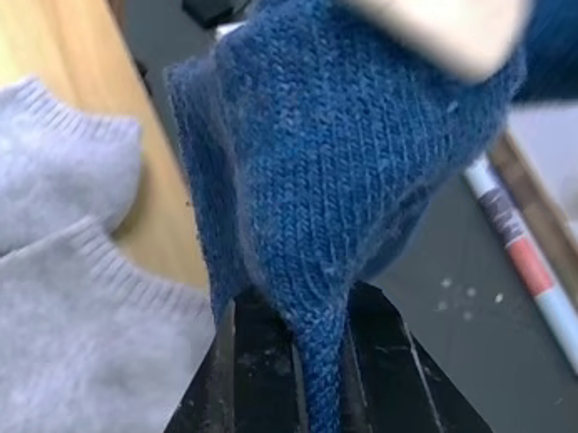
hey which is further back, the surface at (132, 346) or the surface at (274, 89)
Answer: surface at (132, 346)
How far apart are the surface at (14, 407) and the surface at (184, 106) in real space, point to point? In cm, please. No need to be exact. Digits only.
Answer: 17
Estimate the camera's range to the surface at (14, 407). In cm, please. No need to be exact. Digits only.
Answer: 23
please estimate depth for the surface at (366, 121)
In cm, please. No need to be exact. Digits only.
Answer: 8
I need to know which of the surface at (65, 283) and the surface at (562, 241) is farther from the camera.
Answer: surface at (562, 241)
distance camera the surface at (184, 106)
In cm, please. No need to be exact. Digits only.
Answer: 11
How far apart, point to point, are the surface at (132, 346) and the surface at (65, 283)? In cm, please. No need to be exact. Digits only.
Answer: 4
